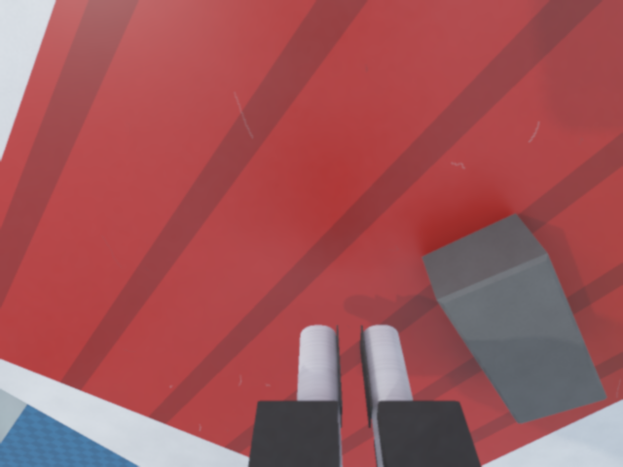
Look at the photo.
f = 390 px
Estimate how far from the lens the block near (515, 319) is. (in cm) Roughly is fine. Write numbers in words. Fourteen centimetres
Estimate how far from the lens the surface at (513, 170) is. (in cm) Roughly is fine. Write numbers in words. Fourteen centimetres
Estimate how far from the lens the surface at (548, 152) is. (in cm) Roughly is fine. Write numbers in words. Fourteen centimetres
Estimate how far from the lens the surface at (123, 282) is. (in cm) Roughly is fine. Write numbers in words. Eighteen centimetres
